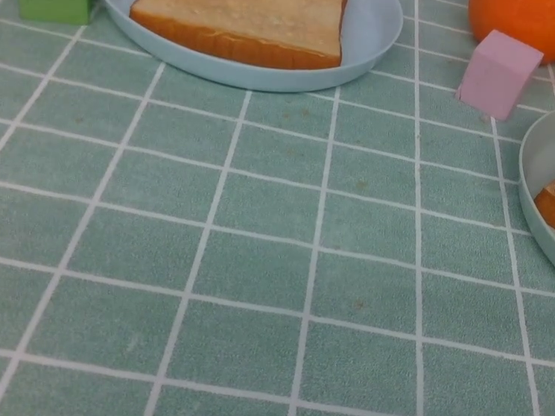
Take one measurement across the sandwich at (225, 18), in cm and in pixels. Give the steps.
Real span ≈ 12.3 cm
Endpoints: (130, 18), (342, 18)
Span in the image = 342 - 130 = 212 px
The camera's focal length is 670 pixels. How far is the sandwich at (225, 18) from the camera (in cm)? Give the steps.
Distance = focal length * real span / span in the image = 670 * 12.3 / 212 = 38.9 cm
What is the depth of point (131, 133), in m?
0.346
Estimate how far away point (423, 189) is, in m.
0.371
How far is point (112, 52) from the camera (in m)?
0.391
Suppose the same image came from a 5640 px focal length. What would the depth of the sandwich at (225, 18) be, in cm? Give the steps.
Distance = focal length * real span / span in the image = 5640 * 12.3 / 212 = 327.2 cm
